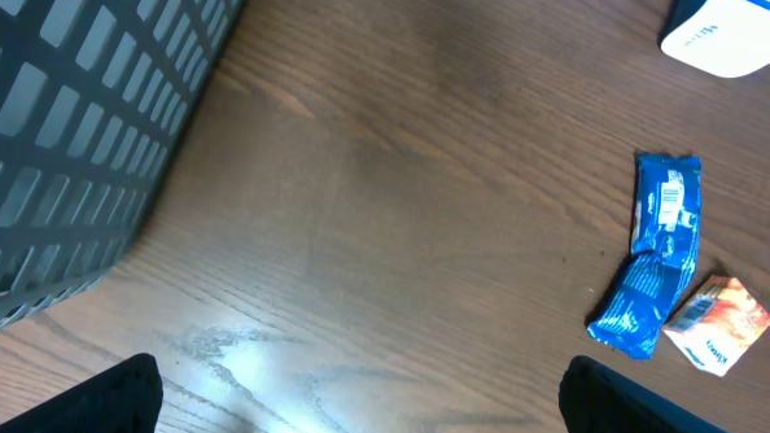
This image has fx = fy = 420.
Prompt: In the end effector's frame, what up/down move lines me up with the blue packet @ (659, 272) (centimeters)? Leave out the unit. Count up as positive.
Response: -12.5

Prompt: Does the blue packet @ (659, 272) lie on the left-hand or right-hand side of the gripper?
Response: right

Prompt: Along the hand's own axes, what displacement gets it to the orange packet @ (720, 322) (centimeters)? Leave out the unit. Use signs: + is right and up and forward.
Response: (31.7, -16.0, 22.2)

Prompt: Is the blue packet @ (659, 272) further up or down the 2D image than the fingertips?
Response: up

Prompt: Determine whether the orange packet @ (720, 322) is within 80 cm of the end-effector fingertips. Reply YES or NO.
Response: YES

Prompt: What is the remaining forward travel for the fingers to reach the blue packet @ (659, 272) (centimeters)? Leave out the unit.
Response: 24.6

